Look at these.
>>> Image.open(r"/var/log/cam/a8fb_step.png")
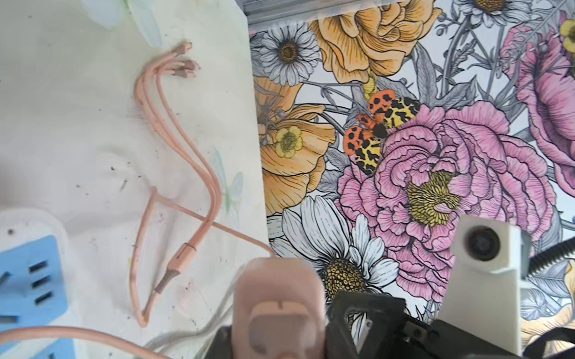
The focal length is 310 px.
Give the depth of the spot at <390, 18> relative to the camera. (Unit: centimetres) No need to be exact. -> 58 cm.
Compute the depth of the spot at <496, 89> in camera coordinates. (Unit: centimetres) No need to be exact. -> 56 cm.
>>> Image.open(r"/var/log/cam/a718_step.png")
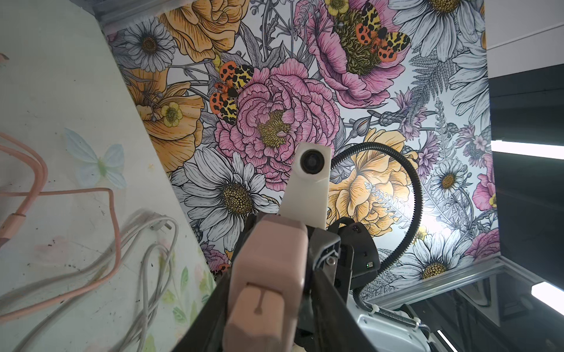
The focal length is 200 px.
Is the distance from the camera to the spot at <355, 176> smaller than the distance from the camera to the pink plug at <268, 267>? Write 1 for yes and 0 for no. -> 0
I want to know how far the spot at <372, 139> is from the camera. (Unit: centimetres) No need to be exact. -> 59 cm.
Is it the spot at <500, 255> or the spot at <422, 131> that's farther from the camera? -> The spot at <500, 255>.
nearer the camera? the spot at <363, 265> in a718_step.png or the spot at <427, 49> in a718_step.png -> The spot at <363, 265> in a718_step.png.
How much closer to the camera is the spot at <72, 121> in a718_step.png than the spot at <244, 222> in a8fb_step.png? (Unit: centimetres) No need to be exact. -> 16 cm.
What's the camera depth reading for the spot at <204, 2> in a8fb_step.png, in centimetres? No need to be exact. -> 38 cm.
